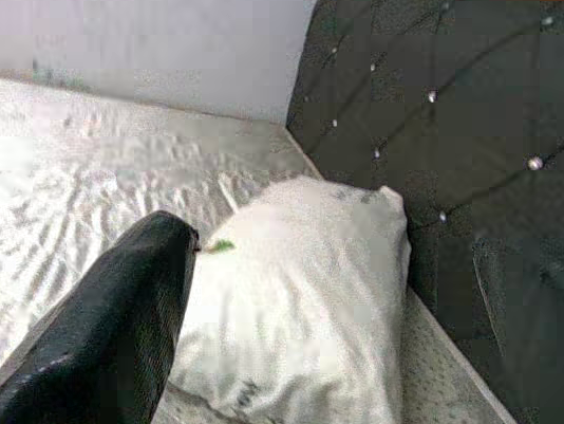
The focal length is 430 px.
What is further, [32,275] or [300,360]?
[32,275]

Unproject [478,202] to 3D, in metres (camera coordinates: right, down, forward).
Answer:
(0.327, -0.015, 0.698)

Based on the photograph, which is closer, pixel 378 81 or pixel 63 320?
pixel 63 320

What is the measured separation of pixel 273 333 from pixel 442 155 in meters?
0.501

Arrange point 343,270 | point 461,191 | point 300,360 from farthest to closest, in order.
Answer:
point 461,191
point 343,270
point 300,360

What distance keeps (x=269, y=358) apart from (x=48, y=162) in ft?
2.420

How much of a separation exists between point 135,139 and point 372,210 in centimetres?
71.4

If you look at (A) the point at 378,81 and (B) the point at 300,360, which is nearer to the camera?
(B) the point at 300,360

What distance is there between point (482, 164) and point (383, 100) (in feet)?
1.143

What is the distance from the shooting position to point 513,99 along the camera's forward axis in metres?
0.652

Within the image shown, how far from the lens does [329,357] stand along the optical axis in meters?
0.451

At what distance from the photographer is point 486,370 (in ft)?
2.158

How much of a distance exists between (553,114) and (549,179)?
0.092 meters

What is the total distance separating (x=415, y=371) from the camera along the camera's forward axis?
0.643m

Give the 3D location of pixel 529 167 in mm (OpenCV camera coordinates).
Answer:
(364, -65, 613)

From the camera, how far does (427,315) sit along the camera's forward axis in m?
0.770

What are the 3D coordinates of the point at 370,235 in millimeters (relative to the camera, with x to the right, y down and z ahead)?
(138, 37, 665)

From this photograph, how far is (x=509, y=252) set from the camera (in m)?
0.087

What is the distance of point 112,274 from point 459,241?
2.432ft

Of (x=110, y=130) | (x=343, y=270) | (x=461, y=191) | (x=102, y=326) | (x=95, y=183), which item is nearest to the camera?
(x=102, y=326)

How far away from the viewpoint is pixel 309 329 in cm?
47.6

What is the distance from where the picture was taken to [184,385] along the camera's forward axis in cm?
48.5

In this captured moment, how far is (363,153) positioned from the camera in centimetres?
104.5
